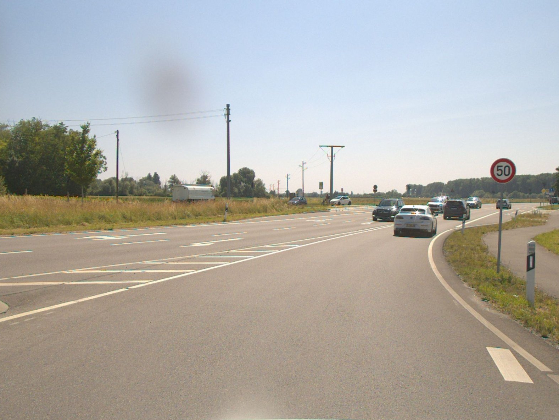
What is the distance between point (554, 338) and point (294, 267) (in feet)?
22.9

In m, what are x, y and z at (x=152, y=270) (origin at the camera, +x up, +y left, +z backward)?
(-1.20, 2.64, -11.87)

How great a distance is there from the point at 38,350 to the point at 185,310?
102 inches

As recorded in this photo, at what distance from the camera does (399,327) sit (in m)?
7.48

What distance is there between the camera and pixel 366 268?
1393 cm

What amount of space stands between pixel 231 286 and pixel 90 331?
3.80 m

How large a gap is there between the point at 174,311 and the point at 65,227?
1775 centimetres

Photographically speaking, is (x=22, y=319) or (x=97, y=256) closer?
(x=22, y=319)

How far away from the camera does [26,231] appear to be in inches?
825

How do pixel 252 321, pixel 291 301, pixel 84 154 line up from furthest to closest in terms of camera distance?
pixel 84 154
pixel 291 301
pixel 252 321

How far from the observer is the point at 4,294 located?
8516 mm

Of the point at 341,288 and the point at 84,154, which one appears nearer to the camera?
the point at 341,288

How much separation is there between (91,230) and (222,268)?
13.1 meters

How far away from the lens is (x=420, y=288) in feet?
35.5

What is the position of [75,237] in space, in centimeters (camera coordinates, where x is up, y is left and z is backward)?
(-90, 701, -1961)

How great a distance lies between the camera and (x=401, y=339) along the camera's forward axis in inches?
263

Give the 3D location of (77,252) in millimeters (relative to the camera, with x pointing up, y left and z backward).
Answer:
(-1052, 5198, -14688)

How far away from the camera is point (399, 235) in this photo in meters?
27.2

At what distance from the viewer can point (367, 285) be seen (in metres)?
11.0

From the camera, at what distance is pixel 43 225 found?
80.6 ft

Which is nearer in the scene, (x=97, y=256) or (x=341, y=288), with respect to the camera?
(x=341, y=288)

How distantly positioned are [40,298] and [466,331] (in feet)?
19.6

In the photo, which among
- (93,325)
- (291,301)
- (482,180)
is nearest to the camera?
(93,325)
